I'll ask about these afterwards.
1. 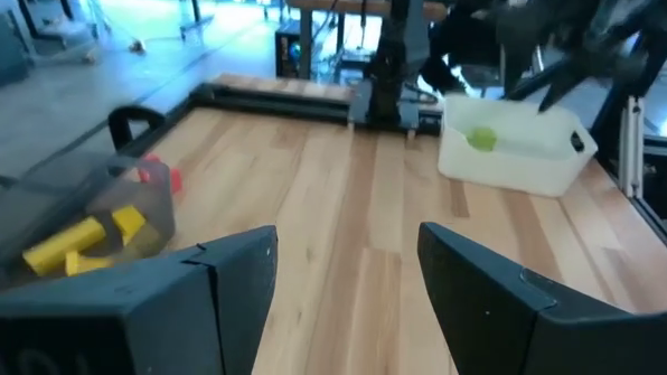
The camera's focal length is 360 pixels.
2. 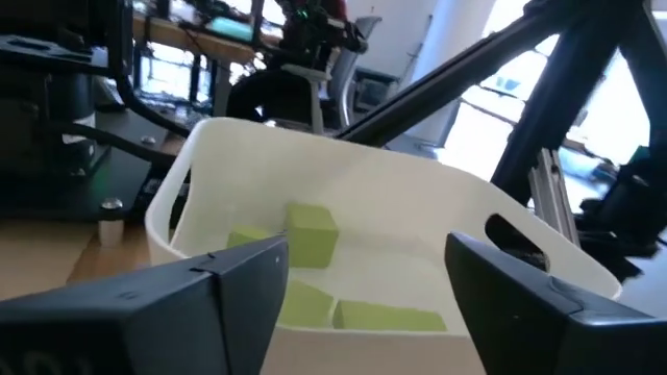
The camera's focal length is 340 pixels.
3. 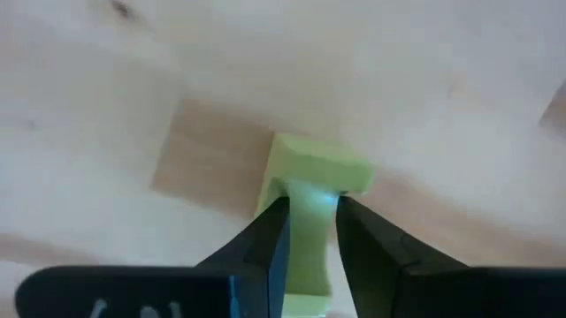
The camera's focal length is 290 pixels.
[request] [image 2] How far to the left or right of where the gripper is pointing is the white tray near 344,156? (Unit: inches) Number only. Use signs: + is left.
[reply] 0.2
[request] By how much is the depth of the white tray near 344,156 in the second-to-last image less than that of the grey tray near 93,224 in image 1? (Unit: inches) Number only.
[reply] 7.0
